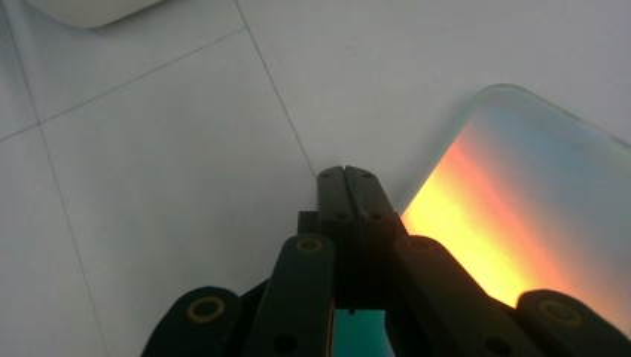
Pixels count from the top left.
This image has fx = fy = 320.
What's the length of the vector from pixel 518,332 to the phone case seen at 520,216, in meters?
Somewhere around 0.072 m.
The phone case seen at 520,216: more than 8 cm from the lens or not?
yes
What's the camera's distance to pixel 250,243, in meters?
Roughly 0.113 m from the viewpoint.
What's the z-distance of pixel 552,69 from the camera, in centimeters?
I'd say 11.6 cm.
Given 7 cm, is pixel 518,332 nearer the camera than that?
yes
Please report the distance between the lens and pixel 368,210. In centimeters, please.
7.8 cm.
